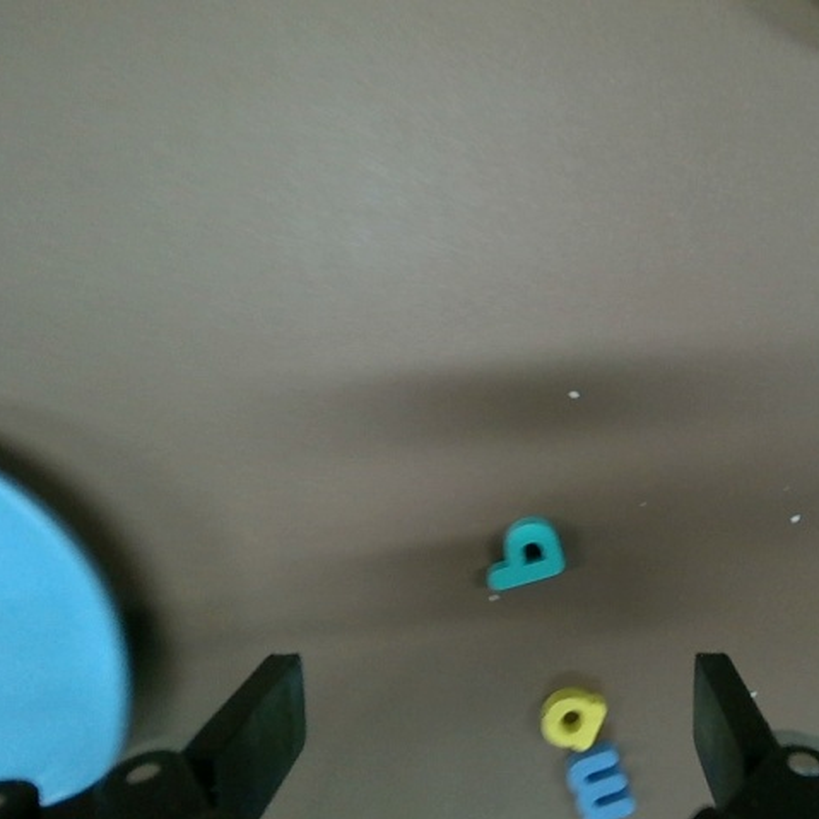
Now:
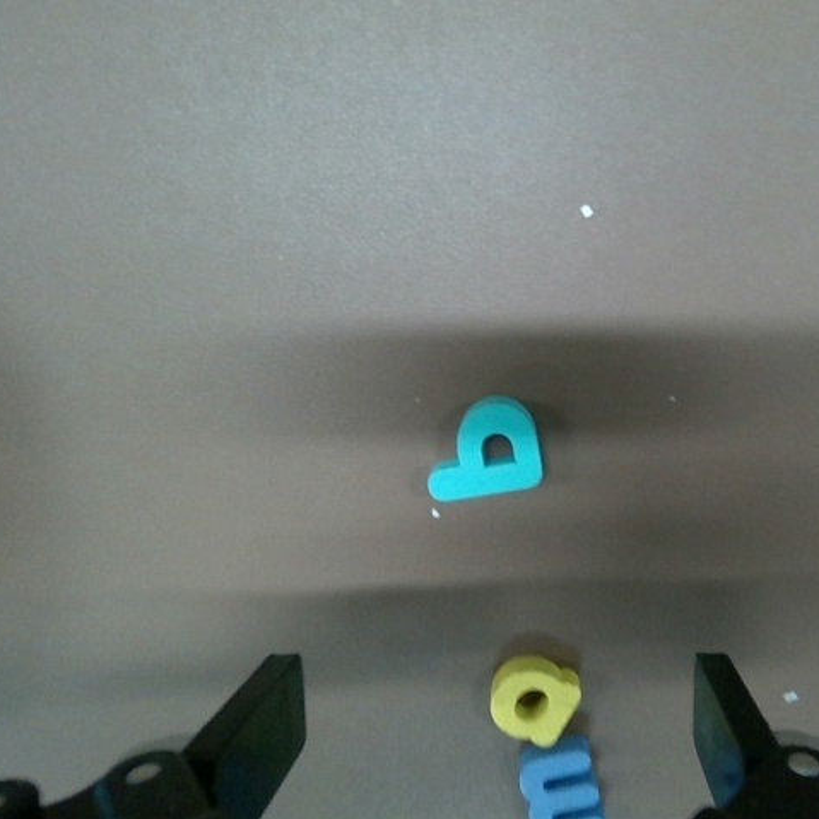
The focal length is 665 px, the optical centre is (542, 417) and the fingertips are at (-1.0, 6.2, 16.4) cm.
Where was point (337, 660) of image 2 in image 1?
[432, 707]
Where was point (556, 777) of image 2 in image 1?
[594, 771]
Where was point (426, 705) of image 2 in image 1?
[497, 731]
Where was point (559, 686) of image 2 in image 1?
[590, 706]
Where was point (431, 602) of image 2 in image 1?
[495, 659]
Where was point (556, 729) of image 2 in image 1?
[590, 737]
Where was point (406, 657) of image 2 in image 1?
[480, 699]
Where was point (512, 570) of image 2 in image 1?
[549, 629]
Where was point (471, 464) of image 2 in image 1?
[515, 563]
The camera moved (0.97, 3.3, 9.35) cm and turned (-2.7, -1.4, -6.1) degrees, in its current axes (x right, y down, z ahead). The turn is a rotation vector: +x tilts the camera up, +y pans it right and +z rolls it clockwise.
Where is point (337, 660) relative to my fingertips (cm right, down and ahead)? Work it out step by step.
In image 1: (432, 707)
Lens distortion: small
With the camera's turn undone = (432, 707) rotated by (2.7, 1.4, 6.1) degrees = (423, 657)
Parallax in x = 423 - 337 = 86 px
Pixels from centre = 423 - 542 = -119 px
Depth = (focal length * move right - pixels from centre * move ahead) / parallax = (665 * 0.97 - (-119) * 9.35) / 86 = (645.05 - (-1112.65)) / 86 = 1757.7 / 86 = 20.4 cm
Right of the camera = (x - centre x) * depth / focal length = (337 - 542) * 20.4 / 665 = -6.3 cm
Down from the camera = (y - centre y) * depth / focal length = (660 - 417) * 20.4 / 665 = 7.5 cm
From the fingertips = (right, down, depth) - fingertips = (-6.3, 7.5, 20.4) - (-1.0, 6.2, 16.4) = (-5.3, 1.3, 4.0) cm
Would the fingertips close on that exact spot? no
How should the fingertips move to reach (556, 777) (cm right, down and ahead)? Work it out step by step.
In image 1: (594, 771)
Lens distortion: small
With the camera's turn undone = (594, 771) rotated by (2.7, 1.4, 6.1) degrees = (573, 737)
Parallax in y = 737 - 777 = -40 px
Pixels from centre = 737 - 417 = 320 px
Depth = (focal length * move down - pixels from centre * move ahead) / parallax = (665 * 3.3 - 320 * 9.35) / (-40) = (2194.5 - 2992) / (-40) = -797.5 / (-40) = 19.9 cm
Right of the camera = (x - centre x) * depth / focal length = (556 - 542) * 19.9 / 665 = 0.4 cm
Down from the camera = (y - centre y) * depth / focal length = (777 - 417) * 19.9 / 665 = 10.8 cm
From the fingertips = (right, down, depth) - fingertips = (0.4, 10.8, 19.9) - (-1.0, 6.2, 16.4) = (1.4, 4.6, 3.5) cm
Would the fingertips close on that exact spot? no
